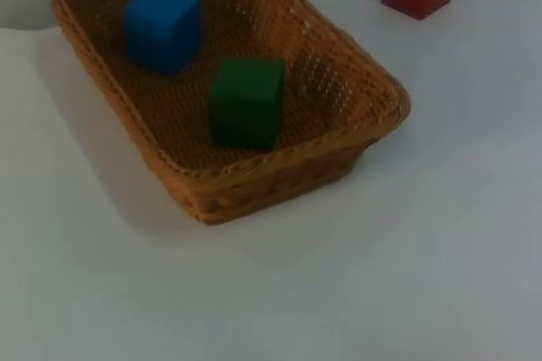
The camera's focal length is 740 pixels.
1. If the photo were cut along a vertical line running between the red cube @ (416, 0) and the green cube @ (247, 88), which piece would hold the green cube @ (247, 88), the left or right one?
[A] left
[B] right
[A]
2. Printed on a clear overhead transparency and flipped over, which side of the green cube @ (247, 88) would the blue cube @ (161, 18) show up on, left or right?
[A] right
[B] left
[A]
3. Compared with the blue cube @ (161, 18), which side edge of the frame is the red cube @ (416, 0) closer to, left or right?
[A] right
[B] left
[A]
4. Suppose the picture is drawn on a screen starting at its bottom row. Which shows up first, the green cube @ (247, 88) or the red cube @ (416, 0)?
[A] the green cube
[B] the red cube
[A]
